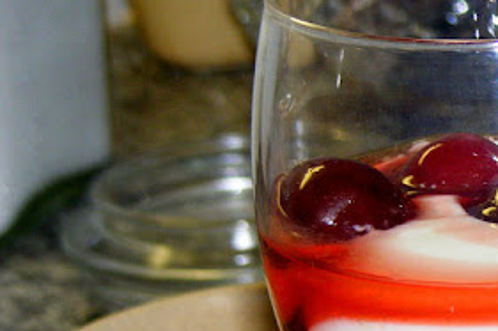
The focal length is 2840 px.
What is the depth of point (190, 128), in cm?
82.5
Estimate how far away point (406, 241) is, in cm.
41.1
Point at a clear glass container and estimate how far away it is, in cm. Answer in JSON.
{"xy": [167, 223], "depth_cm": 67.4}
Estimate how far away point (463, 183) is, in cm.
41.9
